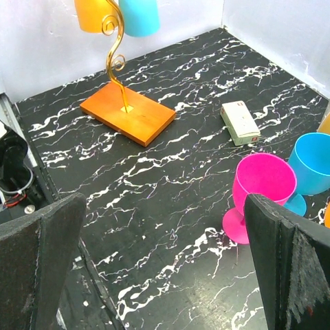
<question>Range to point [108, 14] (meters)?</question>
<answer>0.505 meters</answer>
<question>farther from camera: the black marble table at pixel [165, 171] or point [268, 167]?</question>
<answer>the black marble table at pixel [165, 171]</answer>
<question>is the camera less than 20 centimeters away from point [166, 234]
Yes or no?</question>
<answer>no</answer>
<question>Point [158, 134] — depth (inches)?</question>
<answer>25.1 inches</answer>
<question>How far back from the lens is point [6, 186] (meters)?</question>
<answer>0.525 meters</answer>
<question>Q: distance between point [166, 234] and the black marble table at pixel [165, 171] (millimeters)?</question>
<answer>138 millimeters</answer>
